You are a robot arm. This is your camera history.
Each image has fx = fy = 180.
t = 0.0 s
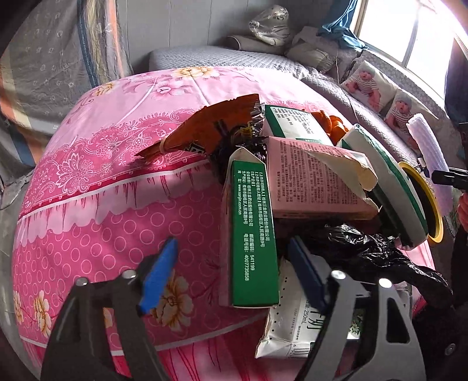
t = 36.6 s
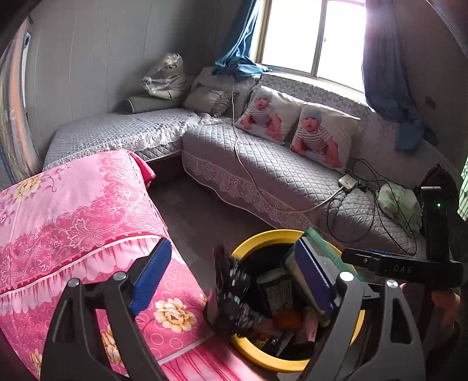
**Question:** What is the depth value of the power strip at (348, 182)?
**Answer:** 31.1 inches

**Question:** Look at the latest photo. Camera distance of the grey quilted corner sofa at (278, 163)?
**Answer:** 32.8 inches

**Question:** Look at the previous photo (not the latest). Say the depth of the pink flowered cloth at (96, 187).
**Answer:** 6.9 inches

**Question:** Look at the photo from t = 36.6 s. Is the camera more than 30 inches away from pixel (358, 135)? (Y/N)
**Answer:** Y

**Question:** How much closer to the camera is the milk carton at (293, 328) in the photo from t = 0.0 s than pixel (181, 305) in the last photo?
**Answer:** 3.7 inches

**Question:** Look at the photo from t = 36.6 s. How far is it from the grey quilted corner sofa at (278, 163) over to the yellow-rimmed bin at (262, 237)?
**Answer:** 22.5 inches

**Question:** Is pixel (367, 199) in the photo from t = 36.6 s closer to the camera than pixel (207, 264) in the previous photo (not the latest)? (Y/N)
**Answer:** N

